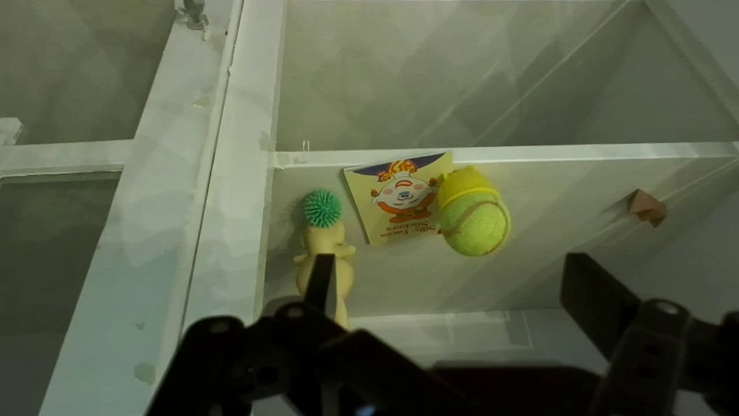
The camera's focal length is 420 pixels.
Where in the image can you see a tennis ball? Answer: (477,227)
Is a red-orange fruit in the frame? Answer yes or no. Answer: No
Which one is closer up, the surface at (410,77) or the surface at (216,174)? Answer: The surface at (216,174)
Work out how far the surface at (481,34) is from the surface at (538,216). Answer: Approximately 28.7 cm
